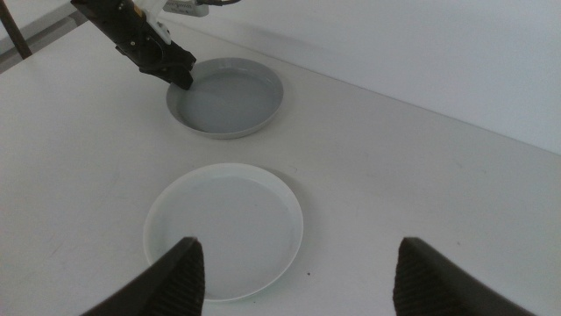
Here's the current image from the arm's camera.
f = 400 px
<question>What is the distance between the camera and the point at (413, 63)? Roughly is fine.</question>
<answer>The point at (413, 63) sits about 24 inches away.</answer>
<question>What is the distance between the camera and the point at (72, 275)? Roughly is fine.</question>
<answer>The point at (72, 275) sits about 18 inches away.</answer>
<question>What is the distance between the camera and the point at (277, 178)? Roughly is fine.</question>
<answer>The point at (277, 178) sits about 21 inches away.</answer>
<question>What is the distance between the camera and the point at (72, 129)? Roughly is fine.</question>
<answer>The point at (72, 129) sits about 24 inches away.</answer>
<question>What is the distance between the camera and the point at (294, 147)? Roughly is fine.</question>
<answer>The point at (294, 147) sits about 23 inches away.</answer>
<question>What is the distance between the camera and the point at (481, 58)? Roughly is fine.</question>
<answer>The point at (481, 58) sits about 21 inches away.</answer>
